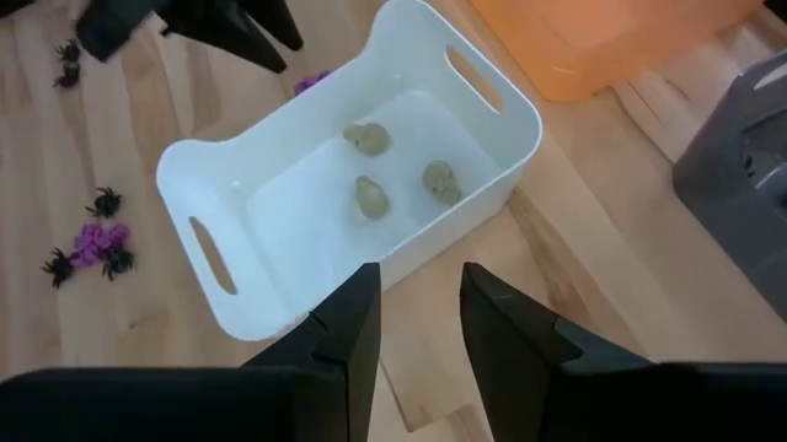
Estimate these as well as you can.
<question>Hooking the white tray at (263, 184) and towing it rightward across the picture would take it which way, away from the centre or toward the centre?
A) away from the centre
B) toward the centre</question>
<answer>B</answer>
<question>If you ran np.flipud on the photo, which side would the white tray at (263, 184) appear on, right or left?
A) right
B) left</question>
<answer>B</answer>
